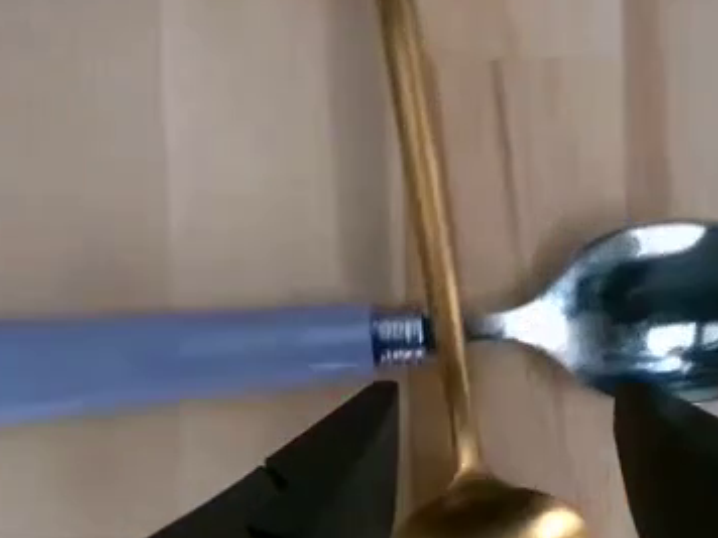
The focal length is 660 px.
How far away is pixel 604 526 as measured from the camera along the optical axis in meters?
0.12

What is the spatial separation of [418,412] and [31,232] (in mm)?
79

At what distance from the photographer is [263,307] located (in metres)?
0.13

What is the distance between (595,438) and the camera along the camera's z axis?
122 millimetres

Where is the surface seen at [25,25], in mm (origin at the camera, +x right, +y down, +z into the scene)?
(-60, -45, 131)

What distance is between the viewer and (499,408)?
0.405 ft

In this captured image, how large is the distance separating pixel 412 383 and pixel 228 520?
66 millimetres

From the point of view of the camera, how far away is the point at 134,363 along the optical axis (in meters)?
0.12

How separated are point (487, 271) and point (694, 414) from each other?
0.05 meters

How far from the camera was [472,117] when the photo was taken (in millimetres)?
124

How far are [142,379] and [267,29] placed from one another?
0.07m

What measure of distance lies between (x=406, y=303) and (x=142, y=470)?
59 millimetres

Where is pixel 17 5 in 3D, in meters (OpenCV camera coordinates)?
(-0.062, -0.048, 0.131)

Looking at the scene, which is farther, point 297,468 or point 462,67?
point 462,67

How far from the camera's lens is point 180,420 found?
12.9cm

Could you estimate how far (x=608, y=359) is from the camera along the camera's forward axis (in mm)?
112

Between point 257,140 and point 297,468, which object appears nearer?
point 297,468

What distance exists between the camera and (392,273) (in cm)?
12.5

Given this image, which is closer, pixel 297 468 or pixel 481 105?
pixel 297 468

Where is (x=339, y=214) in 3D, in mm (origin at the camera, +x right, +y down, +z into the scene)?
(-3, -10, 126)

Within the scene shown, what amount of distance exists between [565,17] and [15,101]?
0.340 ft
